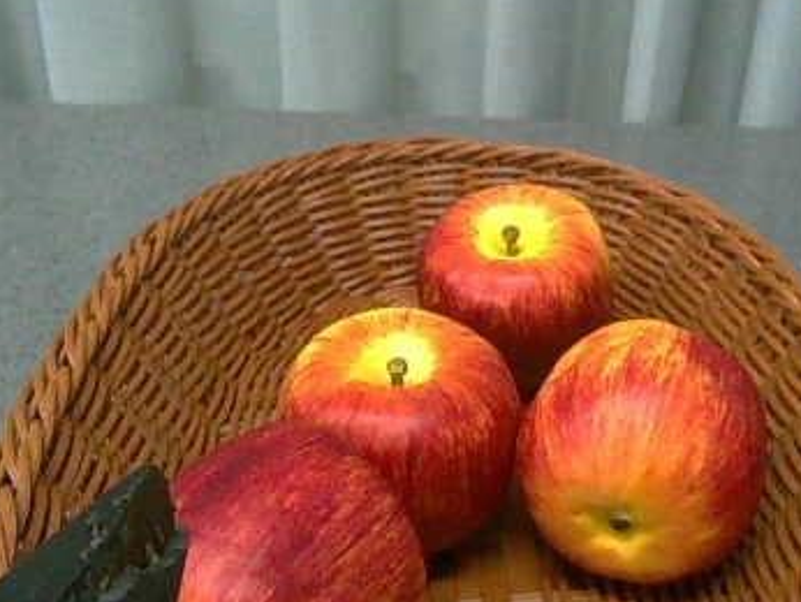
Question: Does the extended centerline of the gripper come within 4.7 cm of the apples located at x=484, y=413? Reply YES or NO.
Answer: NO.

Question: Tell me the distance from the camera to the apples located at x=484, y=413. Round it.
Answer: About 25 cm.

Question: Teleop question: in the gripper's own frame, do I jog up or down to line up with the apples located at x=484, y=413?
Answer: Down.

